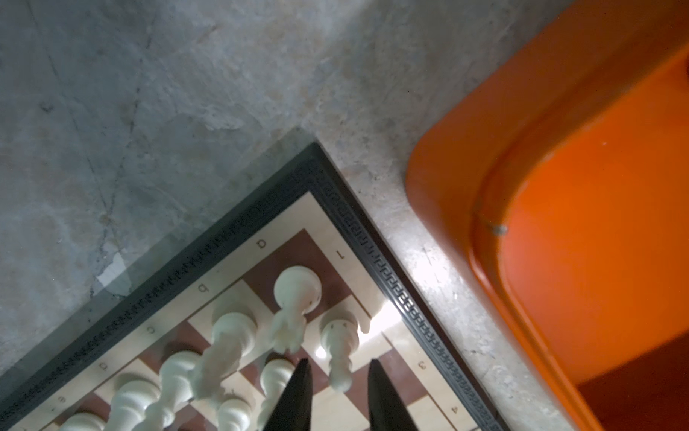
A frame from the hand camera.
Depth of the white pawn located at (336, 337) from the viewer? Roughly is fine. 4 inches.
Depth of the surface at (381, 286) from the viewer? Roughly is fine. 4 inches.
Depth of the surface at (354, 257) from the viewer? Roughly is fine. 4 inches.
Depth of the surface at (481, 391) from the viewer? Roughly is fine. 5 inches.
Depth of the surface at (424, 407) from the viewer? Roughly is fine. 5 inches.
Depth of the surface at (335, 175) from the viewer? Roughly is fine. 4 inches.
